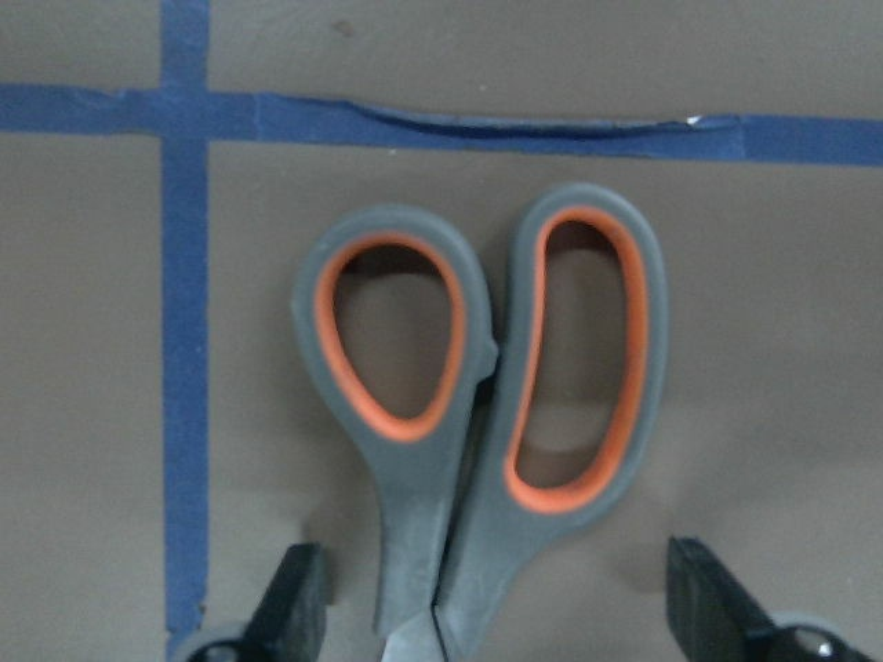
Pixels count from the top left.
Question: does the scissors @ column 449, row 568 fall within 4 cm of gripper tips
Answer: yes

